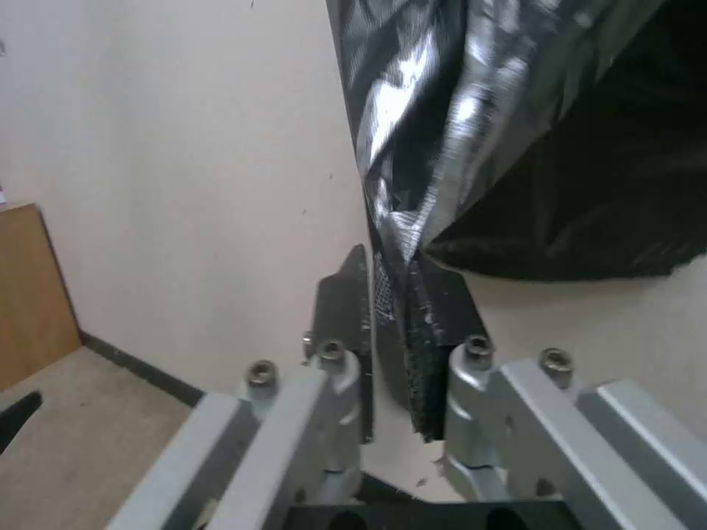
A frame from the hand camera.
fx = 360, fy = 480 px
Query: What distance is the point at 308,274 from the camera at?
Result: Approx. 58 cm
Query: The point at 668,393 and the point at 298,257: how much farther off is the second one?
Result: Approx. 23 cm
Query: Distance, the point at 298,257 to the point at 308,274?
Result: Approx. 3 cm
